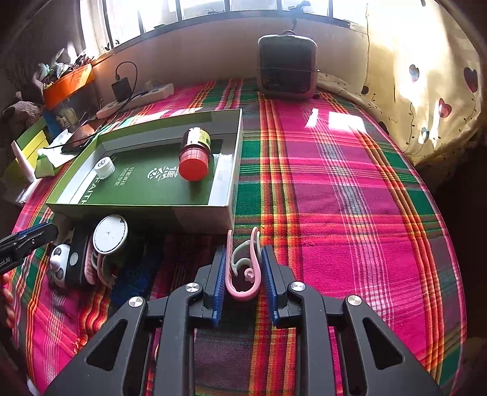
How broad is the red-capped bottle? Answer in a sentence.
The red-capped bottle is roughly 3.0 cm across.
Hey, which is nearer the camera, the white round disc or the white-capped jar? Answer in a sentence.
Out of the white round disc and the white-capped jar, closest to the camera is the white round disc.
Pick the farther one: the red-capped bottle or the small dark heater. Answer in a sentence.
Between the small dark heater and the red-capped bottle, the one that lies farther from the camera is the small dark heater.
